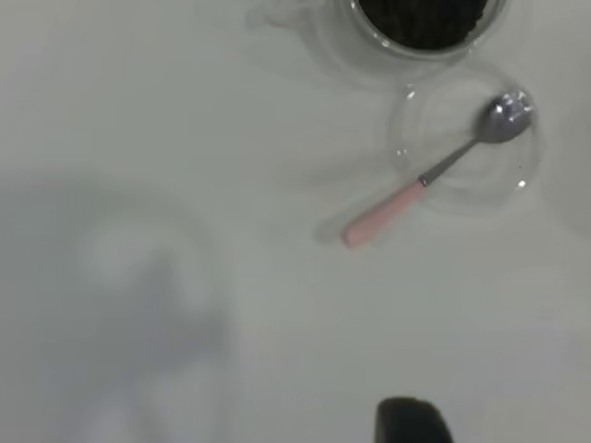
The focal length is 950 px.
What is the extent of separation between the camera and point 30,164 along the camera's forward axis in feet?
1.736

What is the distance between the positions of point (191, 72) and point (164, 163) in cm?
5.4

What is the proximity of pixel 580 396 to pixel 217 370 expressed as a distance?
8.66 inches

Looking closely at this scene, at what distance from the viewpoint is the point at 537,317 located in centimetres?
58.0

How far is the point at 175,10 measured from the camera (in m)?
0.546

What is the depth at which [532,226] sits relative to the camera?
0.581 metres

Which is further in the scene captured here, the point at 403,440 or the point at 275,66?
the point at 275,66

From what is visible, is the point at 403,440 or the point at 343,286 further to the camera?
the point at 343,286

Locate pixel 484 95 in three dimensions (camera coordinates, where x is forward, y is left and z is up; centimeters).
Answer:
(57.7, -11.2, 7.4)

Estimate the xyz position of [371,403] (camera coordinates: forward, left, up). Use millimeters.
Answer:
(560, -45, -107)

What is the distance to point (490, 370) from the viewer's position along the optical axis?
0.574m

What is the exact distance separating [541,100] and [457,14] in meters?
0.106

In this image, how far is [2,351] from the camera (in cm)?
52.4

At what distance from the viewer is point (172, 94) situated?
0.545m

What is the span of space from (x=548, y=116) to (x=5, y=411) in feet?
1.179

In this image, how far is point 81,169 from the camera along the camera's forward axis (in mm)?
534

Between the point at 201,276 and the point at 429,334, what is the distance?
139 millimetres

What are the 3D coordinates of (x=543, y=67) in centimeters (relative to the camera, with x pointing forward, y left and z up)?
(58.4, -14.8, 9.2)

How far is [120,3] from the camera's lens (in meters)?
0.541

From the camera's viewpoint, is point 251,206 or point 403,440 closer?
point 403,440

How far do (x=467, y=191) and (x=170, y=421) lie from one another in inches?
8.67
